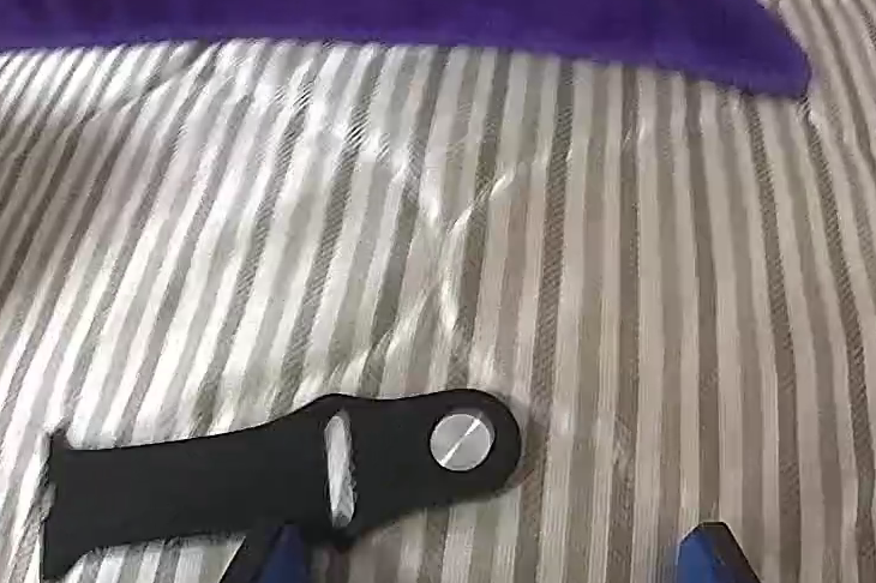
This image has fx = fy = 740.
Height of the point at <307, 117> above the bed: 0 cm
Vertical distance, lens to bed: 12 cm
